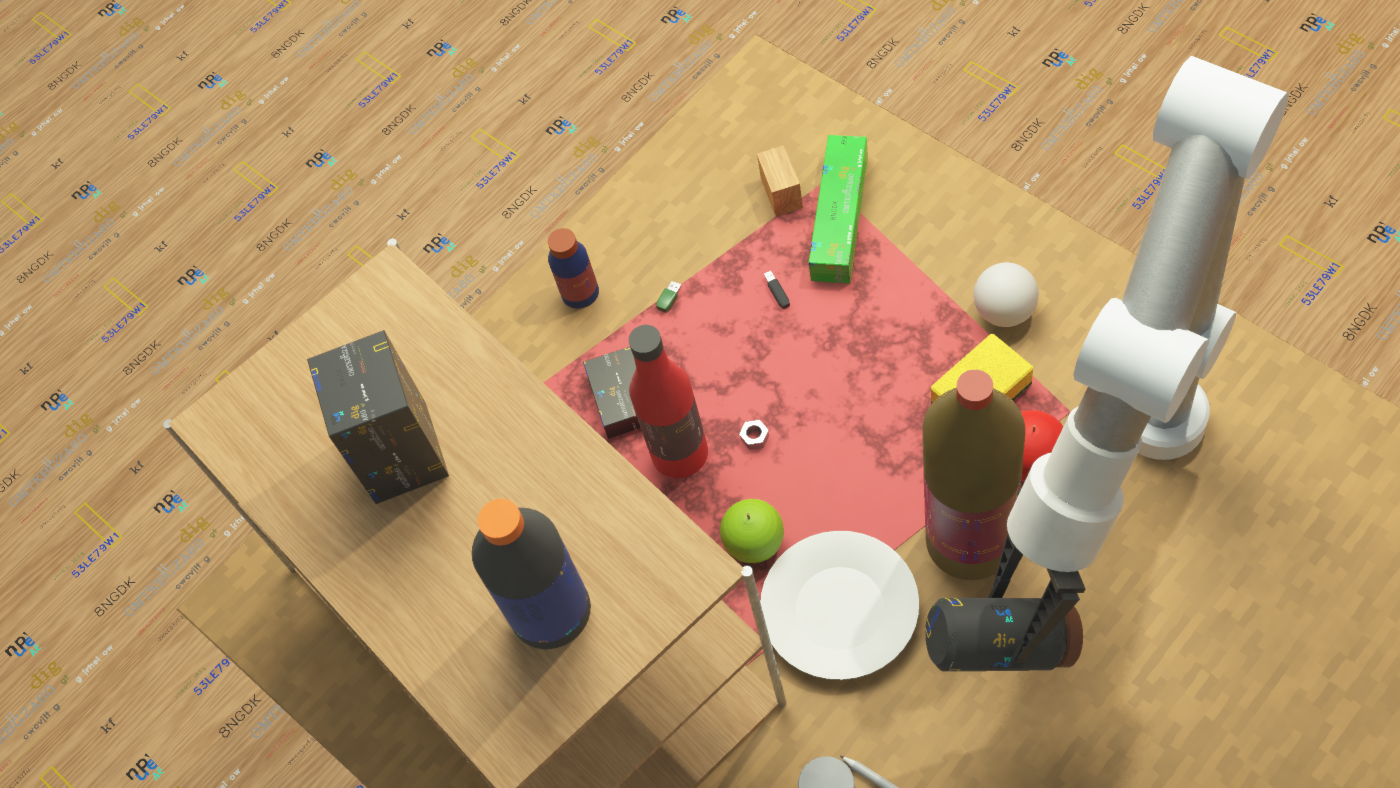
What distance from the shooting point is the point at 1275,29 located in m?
2.697

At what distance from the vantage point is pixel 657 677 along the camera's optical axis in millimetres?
1448

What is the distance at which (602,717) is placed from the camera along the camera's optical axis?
1.437 m

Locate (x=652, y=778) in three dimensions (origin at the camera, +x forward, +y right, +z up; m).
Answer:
(1.567, -0.044, -0.360)

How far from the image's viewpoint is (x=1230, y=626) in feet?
5.163

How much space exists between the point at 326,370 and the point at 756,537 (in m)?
0.491

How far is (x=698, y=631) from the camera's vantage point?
4.802ft

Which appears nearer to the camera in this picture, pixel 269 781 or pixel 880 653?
pixel 880 653

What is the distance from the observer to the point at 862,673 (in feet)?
5.181

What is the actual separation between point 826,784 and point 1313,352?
1.247 meters

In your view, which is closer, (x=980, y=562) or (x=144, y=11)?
(x=980, y=562)

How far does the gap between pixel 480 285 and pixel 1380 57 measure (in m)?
1.467

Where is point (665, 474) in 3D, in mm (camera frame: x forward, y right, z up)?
(1722, -35, -83)

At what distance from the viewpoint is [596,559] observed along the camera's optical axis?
1337 mm

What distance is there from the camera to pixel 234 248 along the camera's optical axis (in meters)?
2.756

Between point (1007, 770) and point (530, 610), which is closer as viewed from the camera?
point (530, 610)

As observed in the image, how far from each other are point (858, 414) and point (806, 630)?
0.797 feet
